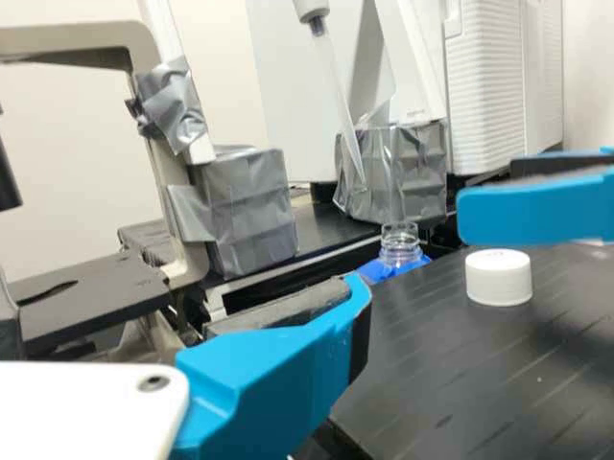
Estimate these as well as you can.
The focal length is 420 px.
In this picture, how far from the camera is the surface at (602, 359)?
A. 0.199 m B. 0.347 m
A
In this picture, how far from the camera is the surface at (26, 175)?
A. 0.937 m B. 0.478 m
A
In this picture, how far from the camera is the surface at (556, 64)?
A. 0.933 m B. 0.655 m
B
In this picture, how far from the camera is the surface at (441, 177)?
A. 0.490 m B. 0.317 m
A
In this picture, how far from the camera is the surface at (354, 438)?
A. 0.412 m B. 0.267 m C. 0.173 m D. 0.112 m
C
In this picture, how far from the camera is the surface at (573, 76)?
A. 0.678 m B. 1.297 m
A
